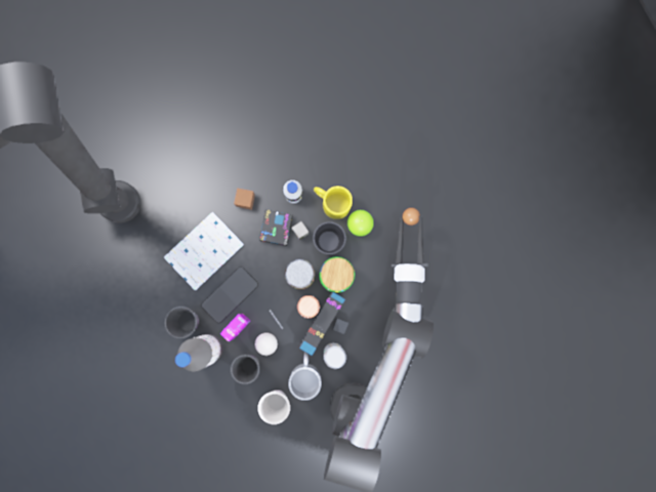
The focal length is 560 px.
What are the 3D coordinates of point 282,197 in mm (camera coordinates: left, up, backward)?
(126, 135, -1557)

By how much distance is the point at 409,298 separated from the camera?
1.366m

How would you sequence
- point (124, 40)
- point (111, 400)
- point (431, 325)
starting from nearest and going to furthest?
point (431, 325) → point (111, 400) → point (124, 40)

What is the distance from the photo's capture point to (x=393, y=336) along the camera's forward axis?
4.388 feet

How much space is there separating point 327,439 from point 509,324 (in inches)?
22.89

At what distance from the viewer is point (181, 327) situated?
4.955 ft

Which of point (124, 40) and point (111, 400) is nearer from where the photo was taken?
point (111, 400)

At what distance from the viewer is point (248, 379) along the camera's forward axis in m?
1.423

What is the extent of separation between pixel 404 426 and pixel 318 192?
66.9 centimetres

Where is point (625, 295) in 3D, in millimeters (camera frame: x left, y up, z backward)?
(-820, -137, -1552)

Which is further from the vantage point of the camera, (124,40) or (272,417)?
(124,40)

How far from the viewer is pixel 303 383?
1502mm

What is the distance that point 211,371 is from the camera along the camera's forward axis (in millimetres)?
1504

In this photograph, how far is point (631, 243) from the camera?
5.142 feet

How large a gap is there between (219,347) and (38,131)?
0.777m

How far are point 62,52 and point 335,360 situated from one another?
1143mm

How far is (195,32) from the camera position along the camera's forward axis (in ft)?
5.251
